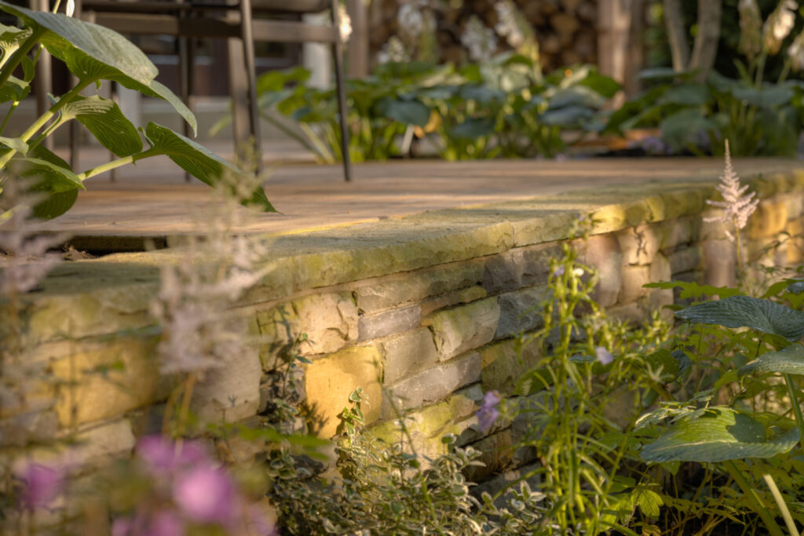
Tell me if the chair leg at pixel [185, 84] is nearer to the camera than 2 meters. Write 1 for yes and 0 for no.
0
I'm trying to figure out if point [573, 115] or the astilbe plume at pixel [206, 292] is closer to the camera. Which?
the astilbe plume at pixel [206, 292]
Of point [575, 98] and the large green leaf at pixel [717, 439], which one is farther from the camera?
point [575, 98]
